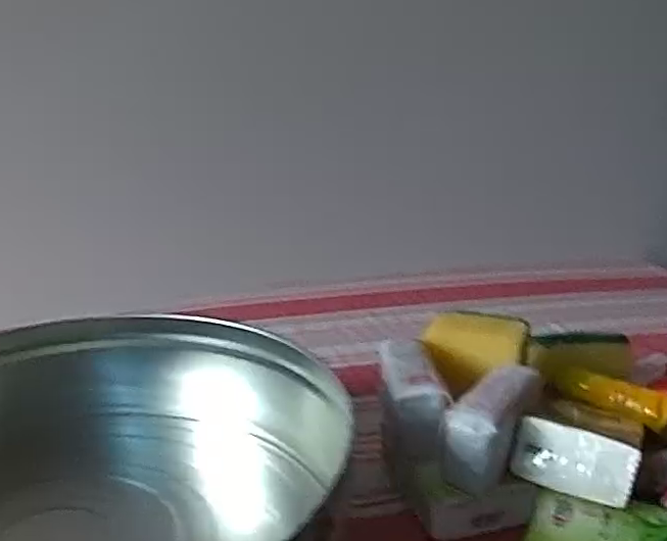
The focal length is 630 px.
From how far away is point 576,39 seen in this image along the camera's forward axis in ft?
2.076

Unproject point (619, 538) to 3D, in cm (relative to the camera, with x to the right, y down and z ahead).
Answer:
(10.6, 8.7, 19.2)

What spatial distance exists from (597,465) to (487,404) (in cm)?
4.8

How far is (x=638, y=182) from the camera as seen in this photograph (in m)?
0.689

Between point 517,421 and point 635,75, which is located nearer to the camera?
point 517,421

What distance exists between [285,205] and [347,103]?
0.385 feet

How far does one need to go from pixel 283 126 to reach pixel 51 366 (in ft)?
1.120

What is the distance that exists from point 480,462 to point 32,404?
0.240m

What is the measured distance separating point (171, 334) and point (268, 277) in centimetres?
29.3

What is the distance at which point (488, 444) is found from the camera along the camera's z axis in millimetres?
213

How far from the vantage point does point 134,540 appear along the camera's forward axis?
23.9 cm

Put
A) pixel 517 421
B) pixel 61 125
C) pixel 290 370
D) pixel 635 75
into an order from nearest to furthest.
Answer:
pixel 517 421
pixel 290 370
pixel 61 125
pixel 635 75

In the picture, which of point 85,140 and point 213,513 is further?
point 85,140

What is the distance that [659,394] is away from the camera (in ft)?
0.945

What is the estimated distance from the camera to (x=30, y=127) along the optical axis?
1.726 ft

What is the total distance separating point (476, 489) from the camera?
0.219 metres

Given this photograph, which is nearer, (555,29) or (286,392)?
(286,392)

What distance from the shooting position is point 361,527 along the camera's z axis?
24.7cm

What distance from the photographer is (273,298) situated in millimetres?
578

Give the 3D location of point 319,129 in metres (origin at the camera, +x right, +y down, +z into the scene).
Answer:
(-0.010, -0.136, 0.593)

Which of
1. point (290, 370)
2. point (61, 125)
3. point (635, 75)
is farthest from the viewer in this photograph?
point (635, 75)

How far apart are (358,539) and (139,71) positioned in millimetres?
460

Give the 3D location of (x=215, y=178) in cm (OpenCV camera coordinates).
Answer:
(-10.8, -8.9, 58.0)
